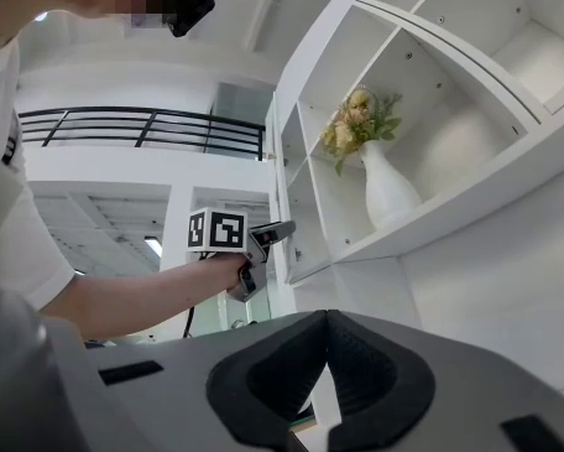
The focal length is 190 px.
Please report the distance between the lens and the surface at (x=261, y=83).
Answer: ~310.5 centimetres
Judging from the image, how far is the surface at (x=275, y=69) from the surface at (x=476, y=284)?
Answer: ~471.5 centimetres
Give the depth of the surface at (x=275, y=69) relative to the camera.
Answer: ~336.6 centimetres
Compare the depth of the surface at (x=466, y=263) and the surface at (x=203, y=191). Which is farther?
Answer: the surface at (x=203, y=191)
Depth reading at the surface at (x=302, y=104)?
Answer: ~63.5 centimetres
distance camera the surface at (x=384, y=171)
Answer: ~30.5 centimetres
